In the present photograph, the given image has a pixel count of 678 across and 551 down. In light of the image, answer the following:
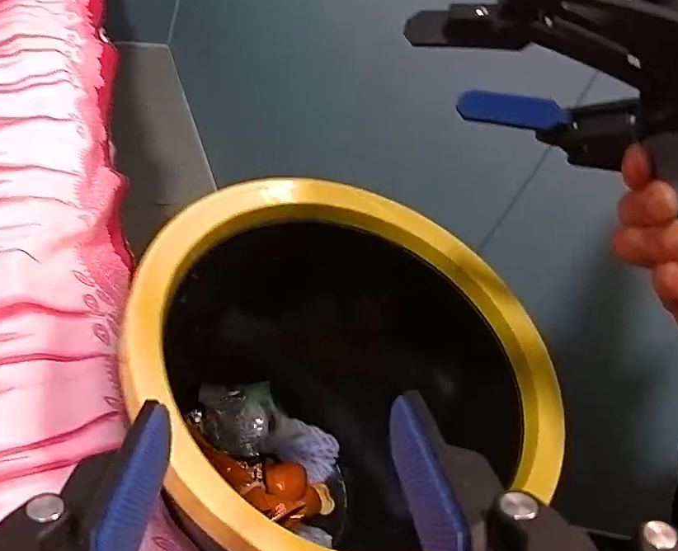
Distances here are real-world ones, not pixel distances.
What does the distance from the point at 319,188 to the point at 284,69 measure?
0.586 metres

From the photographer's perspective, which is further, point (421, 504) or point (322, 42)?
point (322, 42)

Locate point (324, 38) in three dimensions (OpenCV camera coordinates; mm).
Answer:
(-15, -369, 731)

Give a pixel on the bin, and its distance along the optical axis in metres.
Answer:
[528,337], 0.341 metres

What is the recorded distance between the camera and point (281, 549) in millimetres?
183

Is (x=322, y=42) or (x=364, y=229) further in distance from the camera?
(x=322, y=42)

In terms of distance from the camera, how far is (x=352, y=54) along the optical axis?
670 millimetres

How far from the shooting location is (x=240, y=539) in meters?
0.181

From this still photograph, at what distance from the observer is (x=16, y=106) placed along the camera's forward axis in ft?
1.307

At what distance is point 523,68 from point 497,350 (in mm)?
265

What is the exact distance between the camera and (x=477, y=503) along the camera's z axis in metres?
0.087

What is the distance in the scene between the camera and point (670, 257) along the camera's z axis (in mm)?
176

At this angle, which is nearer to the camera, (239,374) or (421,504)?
(421,504)

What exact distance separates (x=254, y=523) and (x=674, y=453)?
322 mm

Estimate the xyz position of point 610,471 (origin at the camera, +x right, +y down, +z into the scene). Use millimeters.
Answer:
(234, 161, 362)

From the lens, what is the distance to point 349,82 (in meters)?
0.681

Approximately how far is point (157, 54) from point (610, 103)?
1670mm

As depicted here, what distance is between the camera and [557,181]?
41.1 cm
